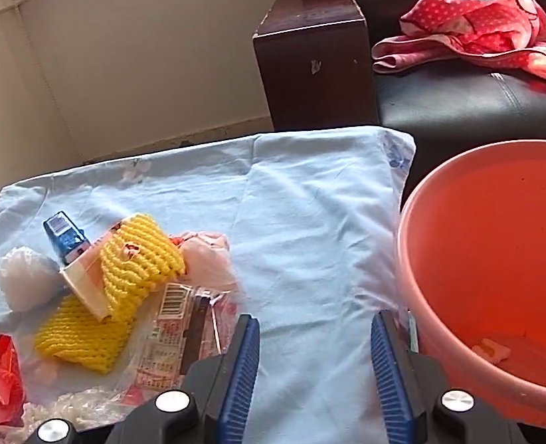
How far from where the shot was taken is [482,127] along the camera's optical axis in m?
0.635

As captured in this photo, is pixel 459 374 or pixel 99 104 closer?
pixel 459 374

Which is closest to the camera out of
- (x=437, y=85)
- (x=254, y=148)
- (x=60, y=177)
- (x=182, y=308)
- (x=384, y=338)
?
(x=384, y=338)

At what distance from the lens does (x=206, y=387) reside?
0.088 metres

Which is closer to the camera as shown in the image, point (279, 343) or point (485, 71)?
point (279, 343)

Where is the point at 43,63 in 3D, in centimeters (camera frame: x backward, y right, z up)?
(-128.2, -87.7, 58.4)

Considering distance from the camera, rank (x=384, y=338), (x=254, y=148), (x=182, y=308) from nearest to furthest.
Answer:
(x=384, y=338) < (x=182, y=308) < (x=254, y=148)

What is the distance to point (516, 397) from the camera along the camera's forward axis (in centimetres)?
14.4

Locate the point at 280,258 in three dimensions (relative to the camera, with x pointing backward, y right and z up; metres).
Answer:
(-0.307, 0.006, -0.027)

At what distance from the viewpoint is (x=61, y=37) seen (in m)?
1.224

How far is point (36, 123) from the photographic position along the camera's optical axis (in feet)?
4.226

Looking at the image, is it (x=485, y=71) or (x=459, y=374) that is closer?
(x=459, y=374)

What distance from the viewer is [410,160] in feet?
1.279

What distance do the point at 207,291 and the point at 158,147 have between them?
138.6 cm

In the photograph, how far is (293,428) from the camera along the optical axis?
0.197m

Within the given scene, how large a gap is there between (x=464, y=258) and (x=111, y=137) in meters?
1.489

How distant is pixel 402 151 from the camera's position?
1.280 feet

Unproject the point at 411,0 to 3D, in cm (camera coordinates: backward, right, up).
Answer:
(-88.0, 33.6, 55.9)

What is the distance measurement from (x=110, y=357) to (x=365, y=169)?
25.8cm

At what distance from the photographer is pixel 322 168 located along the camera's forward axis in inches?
14.85

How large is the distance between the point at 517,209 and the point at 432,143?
39.1 cm

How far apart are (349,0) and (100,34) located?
93.3 cm

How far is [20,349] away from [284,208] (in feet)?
0.877
